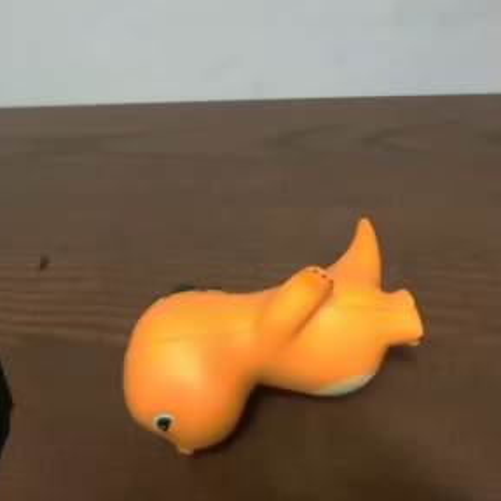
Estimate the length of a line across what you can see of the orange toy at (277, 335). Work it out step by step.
Actual size ≈ 12.8 cm
Endpoints: (125, 395), (387, 293)
Size in pixels = sqrt((387 - 125)^2 + (395 - 293)^2) = 281 px
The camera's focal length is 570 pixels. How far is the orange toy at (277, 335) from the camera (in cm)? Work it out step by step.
Depth = focal length * actual size / size in pixels = 570 * 12.8 / 281 = 26.0 cm
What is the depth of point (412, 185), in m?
0.45
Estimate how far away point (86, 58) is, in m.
0.60
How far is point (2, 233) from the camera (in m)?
0.43
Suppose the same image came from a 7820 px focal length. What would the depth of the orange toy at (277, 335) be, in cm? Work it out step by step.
Depth = focal length * actual size / size in pixels = 7820 * 12.8 / 281 = 356.2 cm
